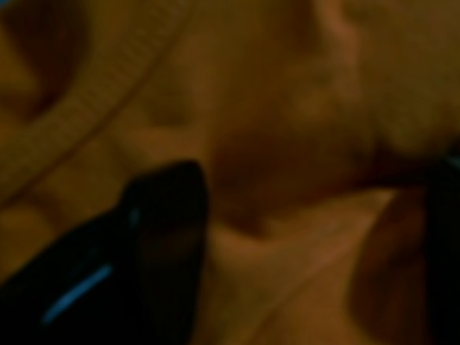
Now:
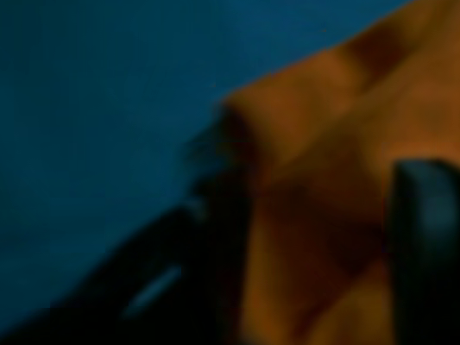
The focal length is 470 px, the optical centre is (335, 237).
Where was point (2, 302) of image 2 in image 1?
out of view
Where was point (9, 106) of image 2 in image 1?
out of view
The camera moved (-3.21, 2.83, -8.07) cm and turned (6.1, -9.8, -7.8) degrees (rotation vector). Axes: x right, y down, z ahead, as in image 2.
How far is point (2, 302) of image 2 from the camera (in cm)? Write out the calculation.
In image 1: out of view, so can't triangulate
Estimated depth ≈ 22.6 cm
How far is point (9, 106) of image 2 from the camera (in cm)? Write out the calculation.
In image 1: out of view, so can't triangulate
Estimated depth ≈ 22.9 cm
